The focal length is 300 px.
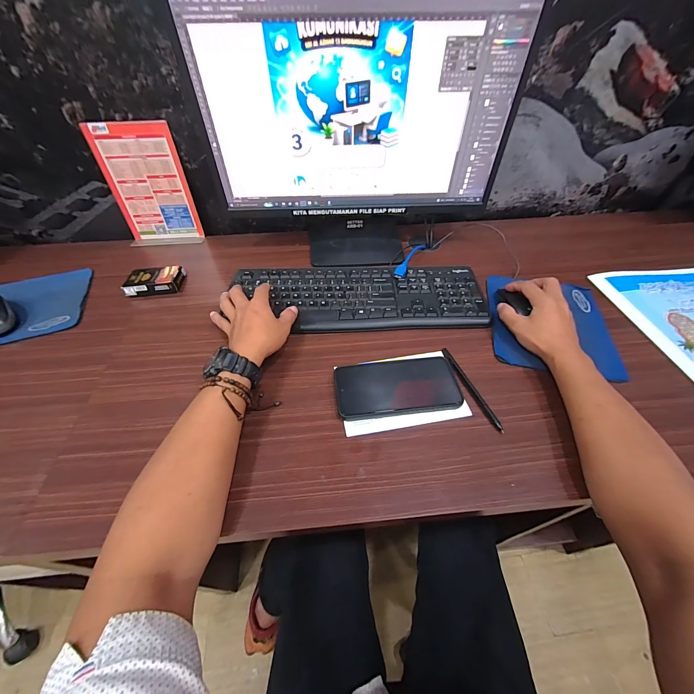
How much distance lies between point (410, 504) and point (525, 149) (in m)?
0.732

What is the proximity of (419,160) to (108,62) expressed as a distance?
0.529 metres

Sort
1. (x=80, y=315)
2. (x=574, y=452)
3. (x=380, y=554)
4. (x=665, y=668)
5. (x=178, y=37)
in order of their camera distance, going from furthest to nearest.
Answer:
1. (x=380, y=554)
2. (x=80, y=315)
3. (x=178, y=37)
4. (x=574, y=452)
5. (x=665, y=668)

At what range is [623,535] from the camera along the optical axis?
28.3cm

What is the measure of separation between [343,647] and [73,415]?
48.7 centimetres

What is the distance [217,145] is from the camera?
496mm

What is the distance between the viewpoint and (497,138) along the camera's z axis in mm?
504

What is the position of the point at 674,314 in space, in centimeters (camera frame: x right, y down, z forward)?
(53.3, -5.2, 49.4)

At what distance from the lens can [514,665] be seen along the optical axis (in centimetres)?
42.1

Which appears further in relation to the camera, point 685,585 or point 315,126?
point 315,126

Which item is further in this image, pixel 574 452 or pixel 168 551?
pixel 574 452

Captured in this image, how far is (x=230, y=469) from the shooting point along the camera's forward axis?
0.325 meters

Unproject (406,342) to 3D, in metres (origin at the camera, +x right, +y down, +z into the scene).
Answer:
(0.091, -0.008, 0.462)

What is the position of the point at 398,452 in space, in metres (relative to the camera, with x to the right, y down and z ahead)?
(0.061, 0.124, 0.359)

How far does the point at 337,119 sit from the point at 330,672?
31.65 inches

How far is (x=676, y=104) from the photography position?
1.974 feet

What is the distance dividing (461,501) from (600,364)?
316mm

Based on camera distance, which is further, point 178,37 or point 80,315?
point 80,315

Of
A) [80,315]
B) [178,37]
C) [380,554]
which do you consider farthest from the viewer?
[380,554]

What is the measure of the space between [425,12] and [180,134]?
1.486 ft

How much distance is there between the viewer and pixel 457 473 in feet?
1.129

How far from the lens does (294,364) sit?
17.69 inches

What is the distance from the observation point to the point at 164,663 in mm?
198
